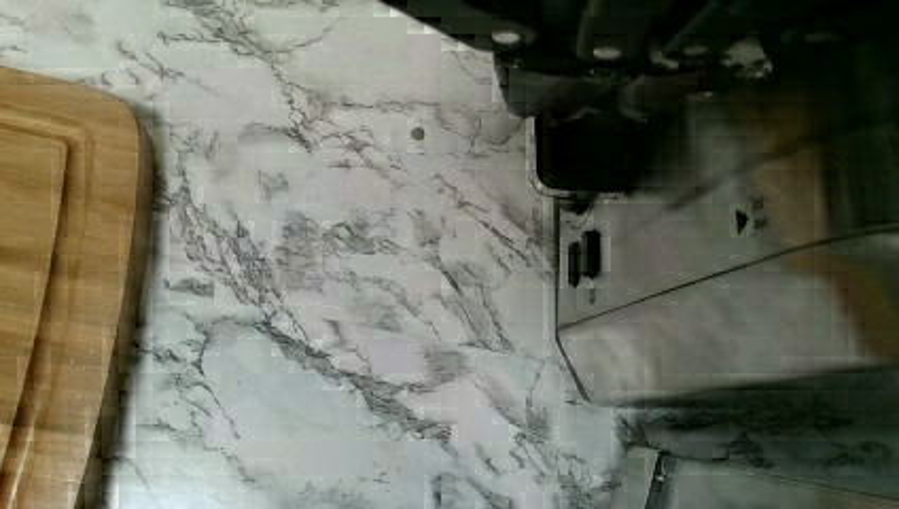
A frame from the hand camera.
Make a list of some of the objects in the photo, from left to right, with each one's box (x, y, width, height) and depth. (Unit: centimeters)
- wooden cutting board: [0, 68, 153, 439]; 24.0 cm
- silver metal appliance: [558, 47, 341, 356]; 13.4 cm

